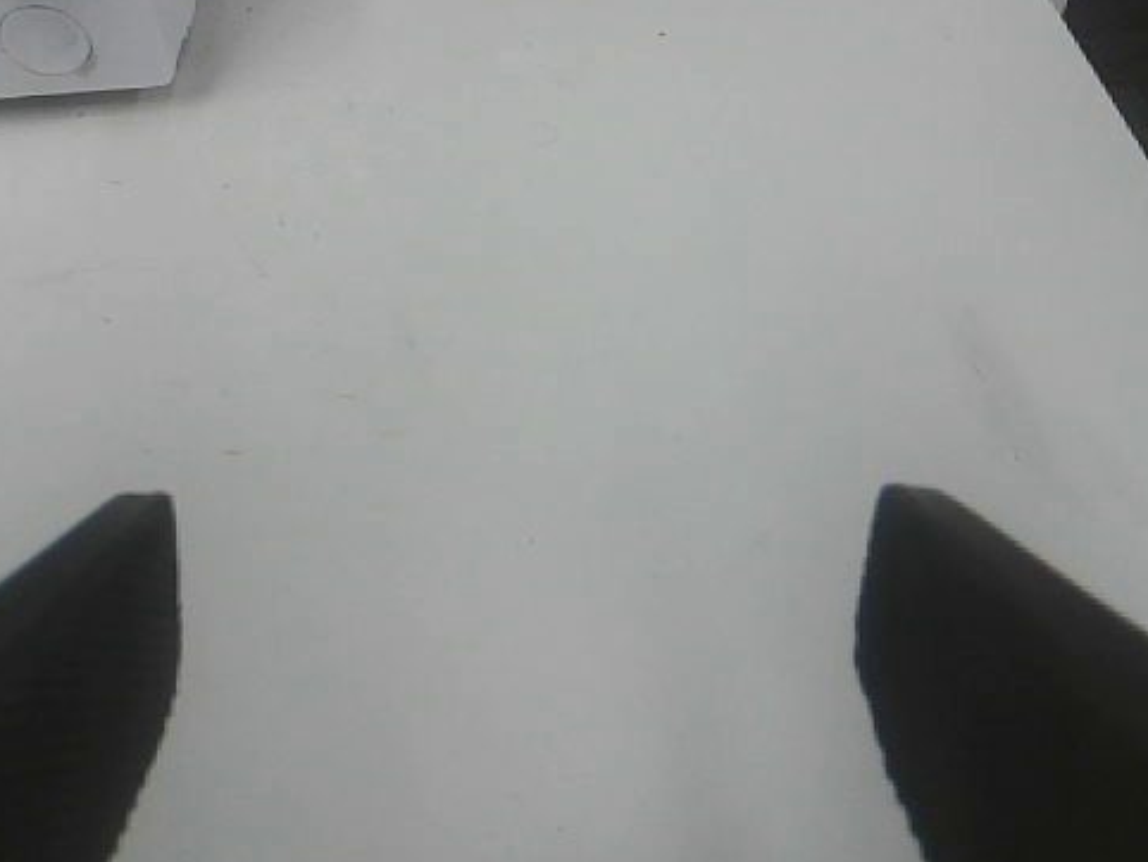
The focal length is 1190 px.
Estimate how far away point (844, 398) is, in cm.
41.8
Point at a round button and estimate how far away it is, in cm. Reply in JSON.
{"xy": [46, 39], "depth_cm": 49.4}
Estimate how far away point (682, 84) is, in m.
0.53
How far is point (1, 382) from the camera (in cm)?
43.7
